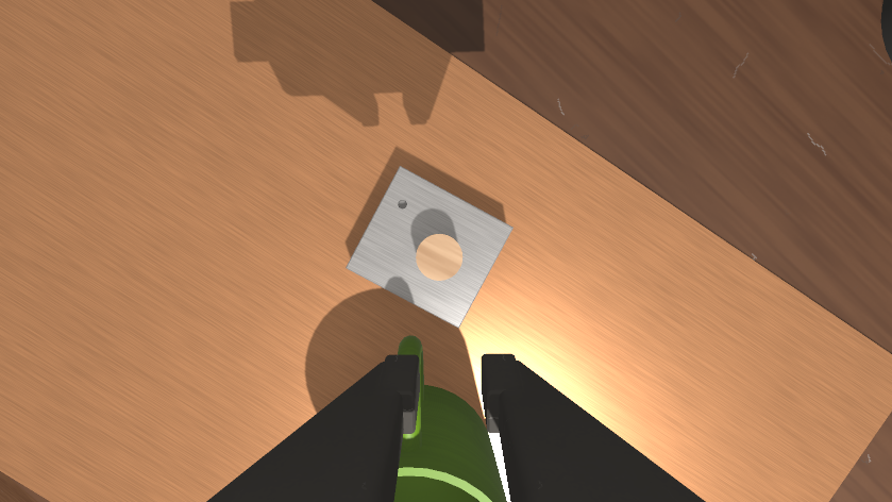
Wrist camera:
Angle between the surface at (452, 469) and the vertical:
1 degree
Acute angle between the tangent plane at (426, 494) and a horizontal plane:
0 degrees
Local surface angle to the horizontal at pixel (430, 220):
0 degrees
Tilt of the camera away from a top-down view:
3 degrees
